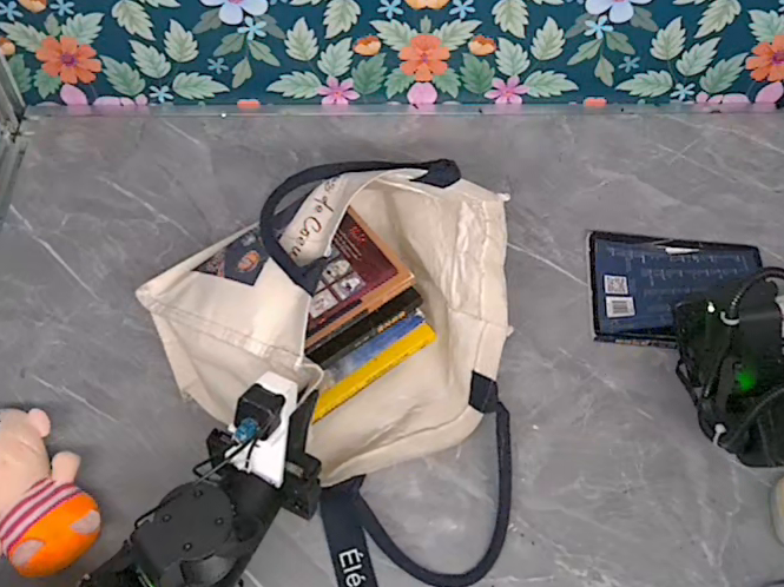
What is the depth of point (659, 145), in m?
1.193
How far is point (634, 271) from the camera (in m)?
1.029
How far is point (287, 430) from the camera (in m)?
0.695
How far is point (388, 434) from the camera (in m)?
0.883
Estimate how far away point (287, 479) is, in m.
0.706
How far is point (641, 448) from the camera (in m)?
0.915
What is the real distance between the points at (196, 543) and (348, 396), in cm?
33.3
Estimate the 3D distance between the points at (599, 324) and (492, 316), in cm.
18.1
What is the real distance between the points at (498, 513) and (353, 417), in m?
0.178
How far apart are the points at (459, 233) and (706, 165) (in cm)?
46.1
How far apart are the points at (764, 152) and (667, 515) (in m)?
0.552
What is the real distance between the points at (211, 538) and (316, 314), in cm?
30.5
